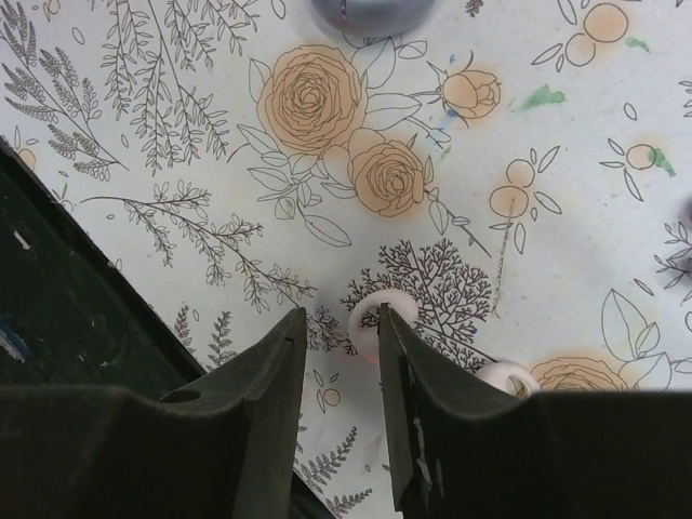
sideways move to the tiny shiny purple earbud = right 0.9cm
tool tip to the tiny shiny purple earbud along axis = 5.9cm
